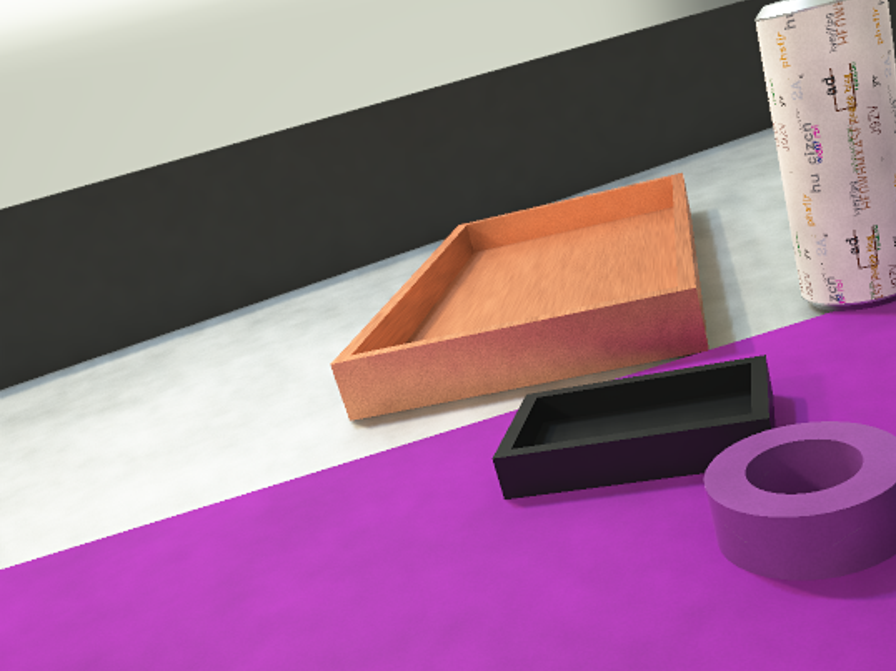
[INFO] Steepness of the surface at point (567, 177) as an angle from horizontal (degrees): 90°
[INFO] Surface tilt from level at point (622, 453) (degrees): 90°
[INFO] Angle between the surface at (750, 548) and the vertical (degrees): 0°
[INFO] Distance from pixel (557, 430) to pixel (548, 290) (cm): 21cm
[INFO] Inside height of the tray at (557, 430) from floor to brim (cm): 1cm
